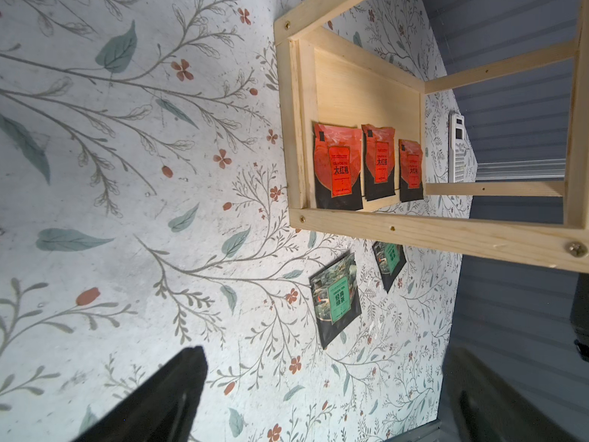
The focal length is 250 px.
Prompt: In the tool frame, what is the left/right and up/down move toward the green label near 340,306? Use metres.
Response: right by 0.024m and down by 0.154m

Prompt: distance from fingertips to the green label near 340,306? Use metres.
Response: 0.236m

